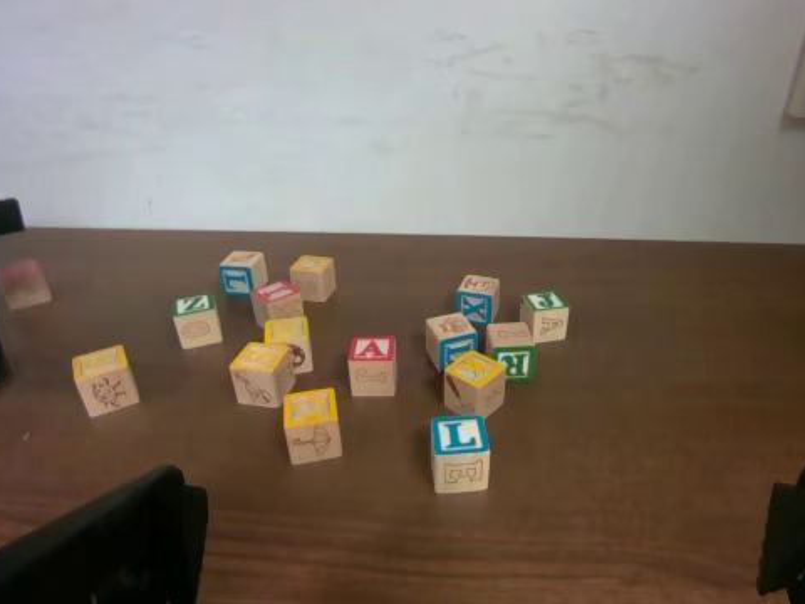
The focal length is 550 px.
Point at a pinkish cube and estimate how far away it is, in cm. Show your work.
Location: (22, 281)
Endpoints: (16, 262), (31, 306)
Size in the image = √((31 - 16)² + (306 - 262)²) = 46 px
Actual size ≈ 4.1 cm
Distance = focal length × actual size / size in the image = 550 × 4.1 / 46 = 49.0 cm
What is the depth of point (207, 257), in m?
0.574
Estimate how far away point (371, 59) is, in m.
0.550
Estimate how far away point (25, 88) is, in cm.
56.6
